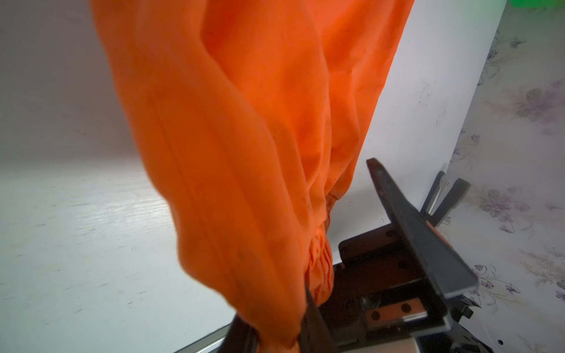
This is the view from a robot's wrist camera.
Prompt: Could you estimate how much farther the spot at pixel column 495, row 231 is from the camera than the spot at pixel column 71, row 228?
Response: about 42.1 cm

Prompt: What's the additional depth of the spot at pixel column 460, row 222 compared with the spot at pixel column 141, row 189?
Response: about 46.1 cm

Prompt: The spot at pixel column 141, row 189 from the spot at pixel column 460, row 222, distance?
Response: about 80.1 cm

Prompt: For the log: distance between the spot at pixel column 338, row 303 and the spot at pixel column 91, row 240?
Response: about 18.2 cm

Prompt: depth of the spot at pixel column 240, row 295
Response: about 6.8 cm

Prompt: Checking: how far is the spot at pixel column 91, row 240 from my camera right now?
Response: about 12.9 cm

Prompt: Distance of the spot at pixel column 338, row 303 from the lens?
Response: about 15.8 cm

